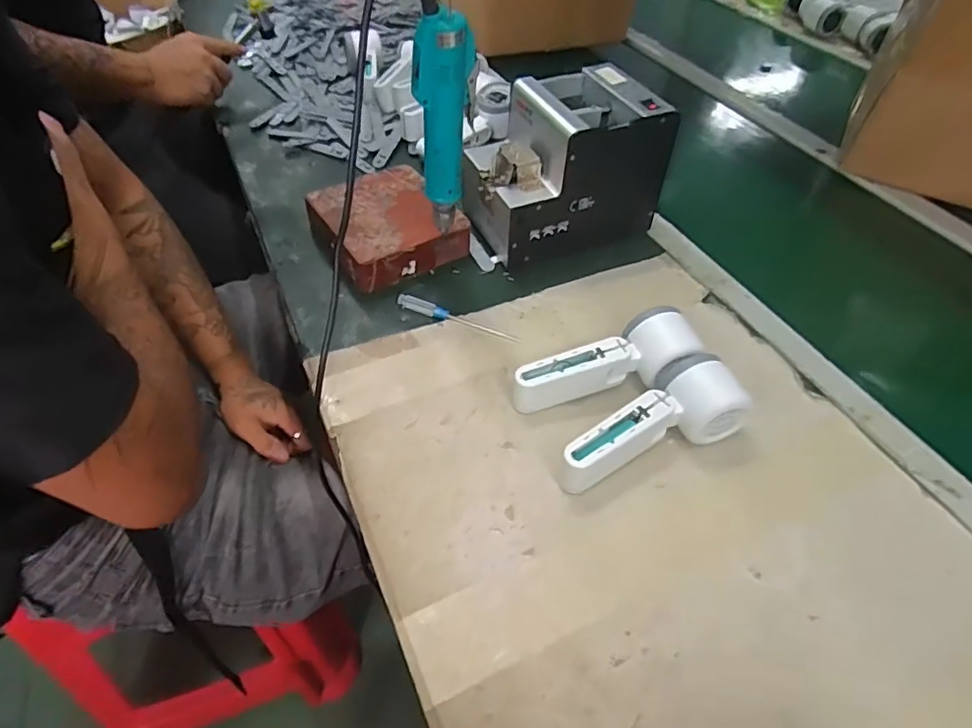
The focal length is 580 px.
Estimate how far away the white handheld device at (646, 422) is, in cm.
45.0
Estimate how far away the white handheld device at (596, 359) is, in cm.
49.5
